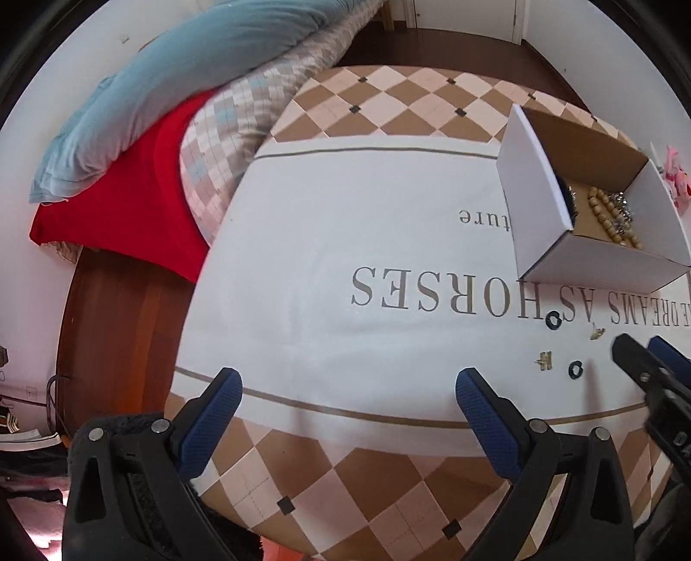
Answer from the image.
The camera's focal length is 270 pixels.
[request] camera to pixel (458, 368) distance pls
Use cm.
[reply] 15.7 cm, roughly.
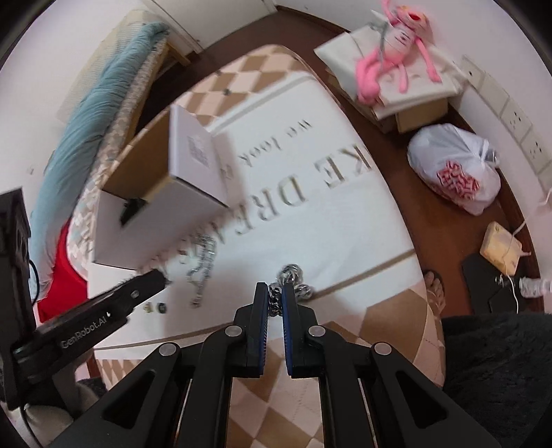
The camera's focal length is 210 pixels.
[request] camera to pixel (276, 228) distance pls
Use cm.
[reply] 18.1 cm, roughly.
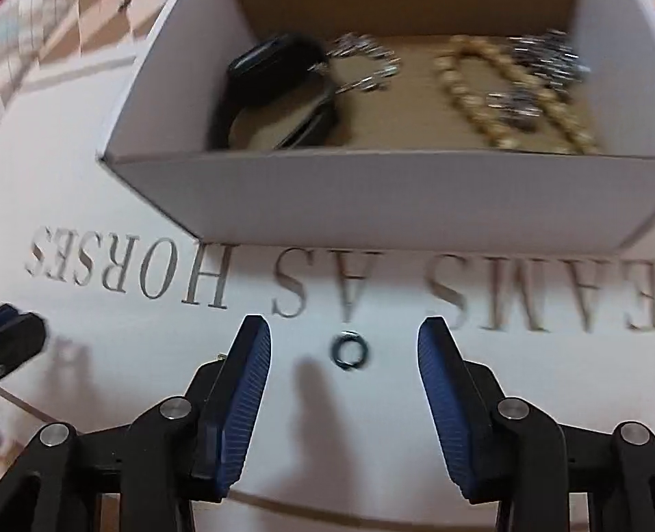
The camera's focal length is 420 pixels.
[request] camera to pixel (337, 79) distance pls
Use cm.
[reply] 19.0 cm, roughly.
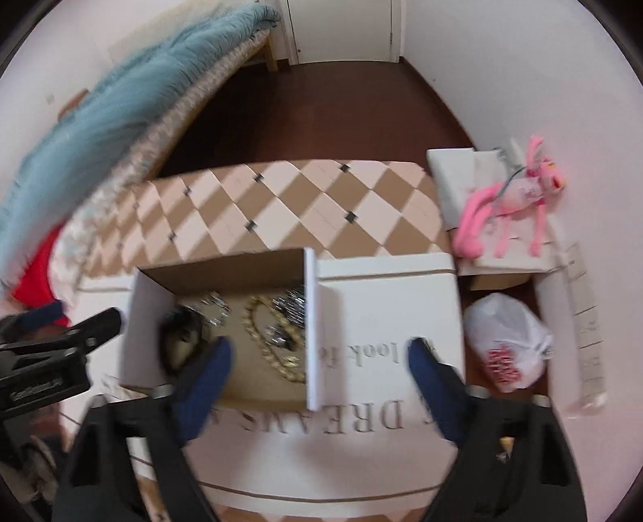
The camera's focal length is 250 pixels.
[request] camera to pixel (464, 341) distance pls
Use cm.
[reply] 62.0 cm, roughly.
